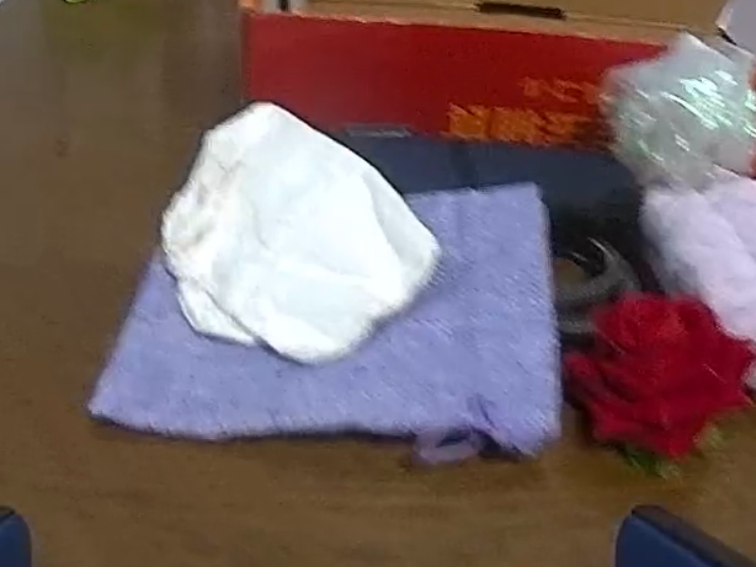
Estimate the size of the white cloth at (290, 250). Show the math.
Real size ≈ 7.8 cm
Endpoints: (235, 341), (351, 151)
Size in the image = sqrt((351 - 235)^2 + (341 - 151)^2) = 223 px
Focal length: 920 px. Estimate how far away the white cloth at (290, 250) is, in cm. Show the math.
Distance from the camera = focal length * real size / size in the image = 920 * 7.8 / 223 = 32.2 cm
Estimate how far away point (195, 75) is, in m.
0.481
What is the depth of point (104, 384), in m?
0.282
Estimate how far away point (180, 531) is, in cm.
24.4
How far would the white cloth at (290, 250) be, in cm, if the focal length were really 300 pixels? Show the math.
Distance from the camera = focal length * real size / size in the image = 300 * 7.8 / 223 = 10.5 cm
